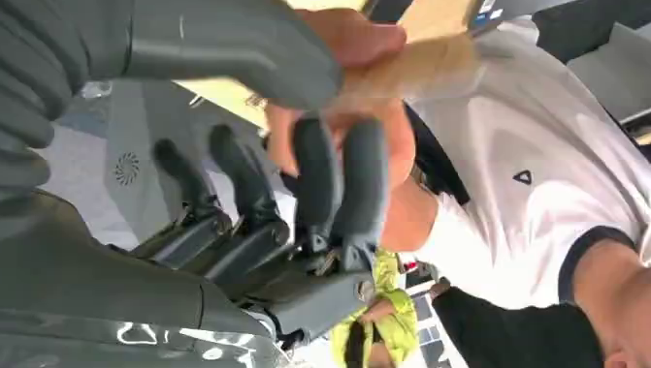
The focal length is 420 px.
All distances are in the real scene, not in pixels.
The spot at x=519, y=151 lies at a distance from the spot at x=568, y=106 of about 13 centimeters.
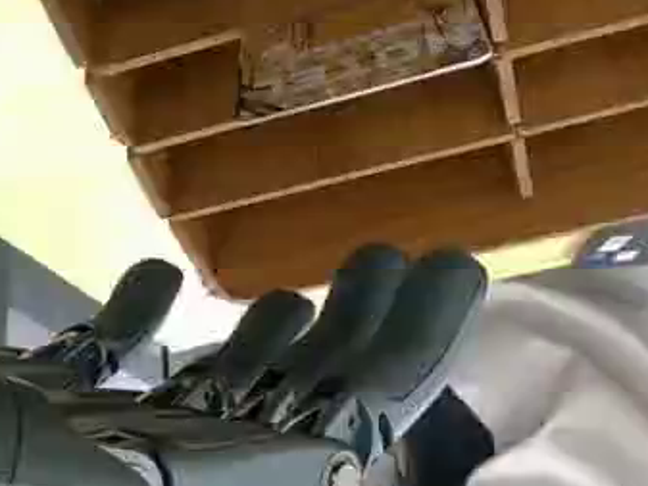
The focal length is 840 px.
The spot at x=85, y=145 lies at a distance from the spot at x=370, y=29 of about 26 centimeters.
